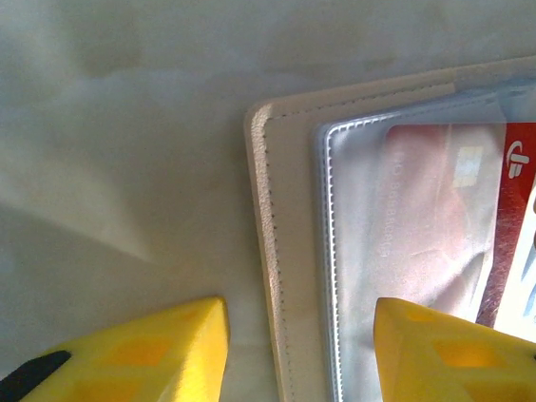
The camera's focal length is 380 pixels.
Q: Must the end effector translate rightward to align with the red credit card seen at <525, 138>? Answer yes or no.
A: Yes.
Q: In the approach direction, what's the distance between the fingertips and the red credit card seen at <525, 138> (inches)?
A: 1.0
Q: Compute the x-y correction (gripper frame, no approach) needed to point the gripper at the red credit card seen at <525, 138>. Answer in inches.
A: 2.4 right, then 1.5 up
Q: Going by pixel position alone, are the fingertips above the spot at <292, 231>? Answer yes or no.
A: No.
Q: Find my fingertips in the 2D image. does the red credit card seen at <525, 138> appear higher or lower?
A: Higher.
